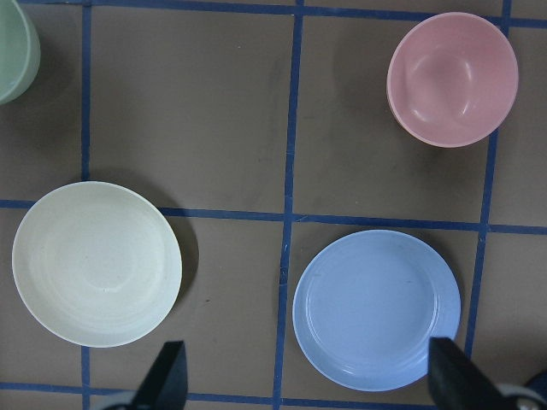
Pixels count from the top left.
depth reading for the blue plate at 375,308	49.0 centimeters
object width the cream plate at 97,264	19.9 centimeters
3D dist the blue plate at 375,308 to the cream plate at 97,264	34.4 centimeters
